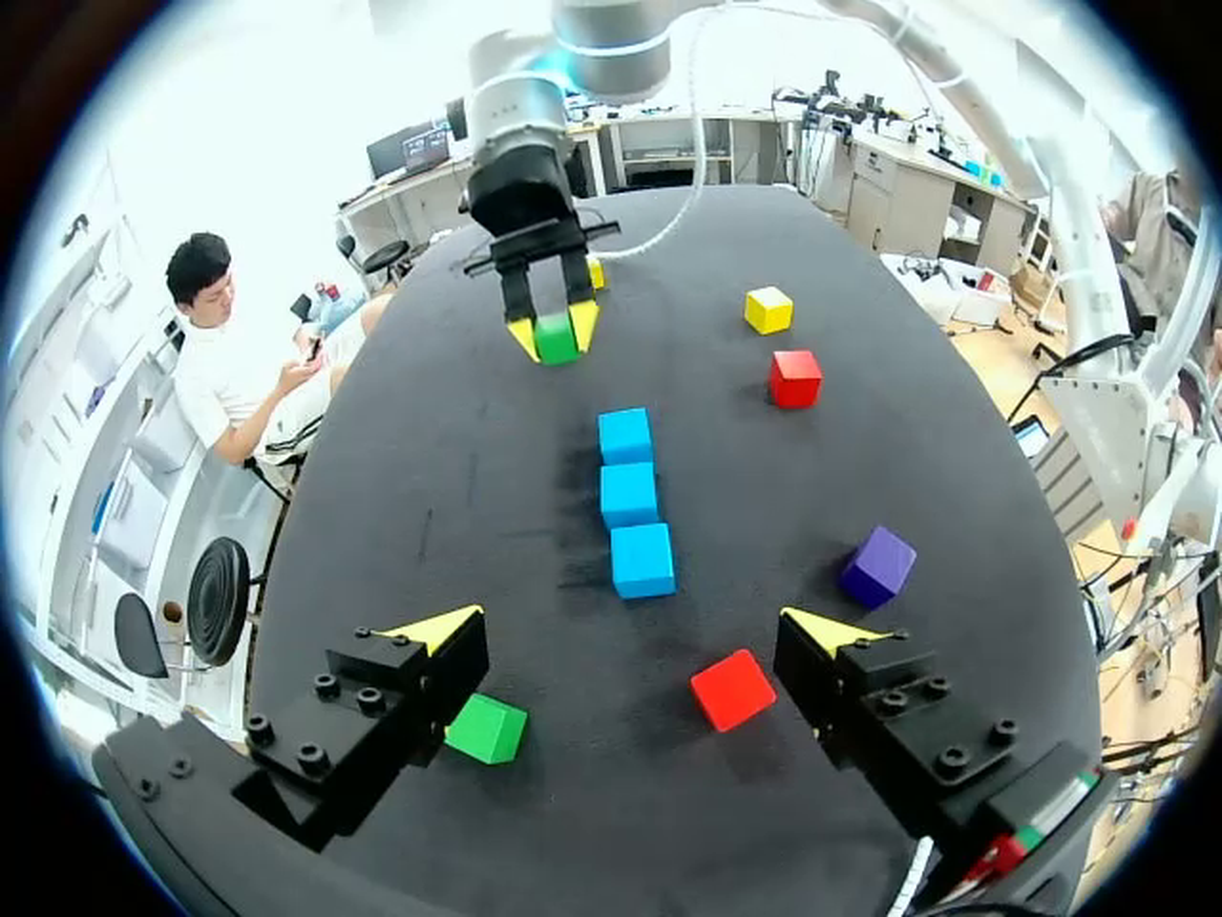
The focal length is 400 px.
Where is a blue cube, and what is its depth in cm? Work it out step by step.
Position in the image: (642, 564)
Edge pixels: (638, 525), (646, 596)
Size in the image = √((646 - 638)² + (596 - 525)²) = 71 px
Actual size ≈ 3.7 cm
Distance = focal length · actual size / size in the image = 400 · 3.7 / 71 = 20.8 cm
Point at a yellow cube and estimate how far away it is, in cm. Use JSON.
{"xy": [770, 310], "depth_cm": 30.8}
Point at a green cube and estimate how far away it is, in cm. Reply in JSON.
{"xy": [485, 730], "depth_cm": 15.4}
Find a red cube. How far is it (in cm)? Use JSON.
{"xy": [795, 381], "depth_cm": 25.9}
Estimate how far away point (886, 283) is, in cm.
37.3
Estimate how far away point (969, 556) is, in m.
0.194
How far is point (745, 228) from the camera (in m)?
0.467
